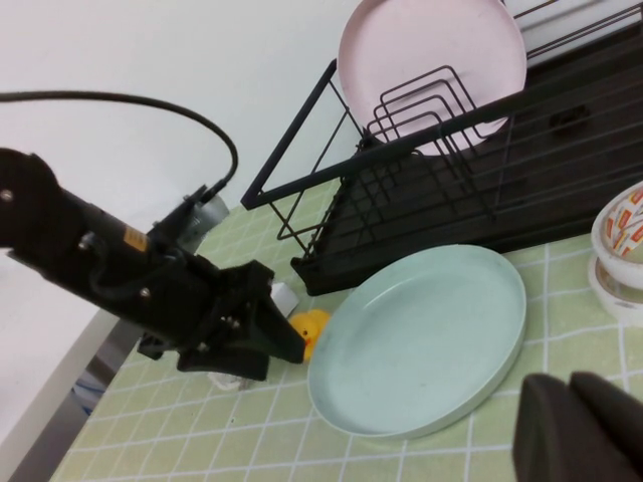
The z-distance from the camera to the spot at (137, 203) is one hundred eight centimetres.
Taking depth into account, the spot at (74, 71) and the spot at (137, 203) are twenty-five centimetres apart.
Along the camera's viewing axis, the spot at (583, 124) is fifty-six centimetres out.
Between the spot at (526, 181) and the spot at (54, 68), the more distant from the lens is the spot at (54, 68).
